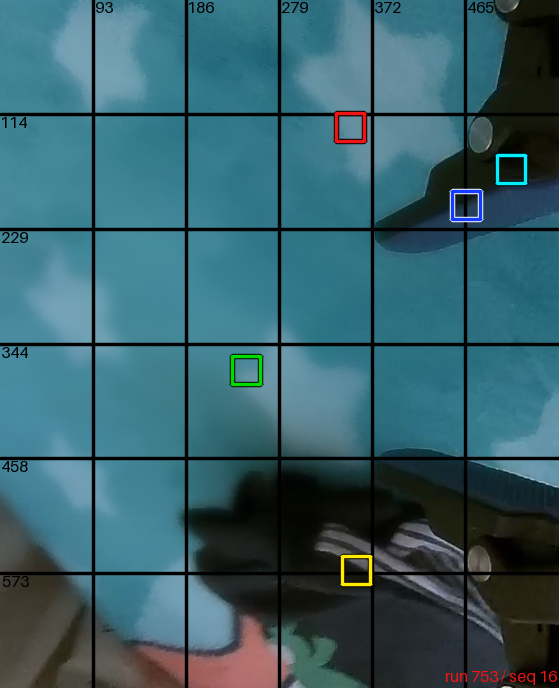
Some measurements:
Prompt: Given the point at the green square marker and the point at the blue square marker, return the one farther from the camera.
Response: The point at the green square marker.

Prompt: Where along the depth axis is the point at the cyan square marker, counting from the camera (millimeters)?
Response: 70 millimetres.

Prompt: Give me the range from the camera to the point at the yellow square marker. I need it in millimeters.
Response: 178 millimetres.

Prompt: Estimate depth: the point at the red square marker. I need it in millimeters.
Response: 145 millimetres.

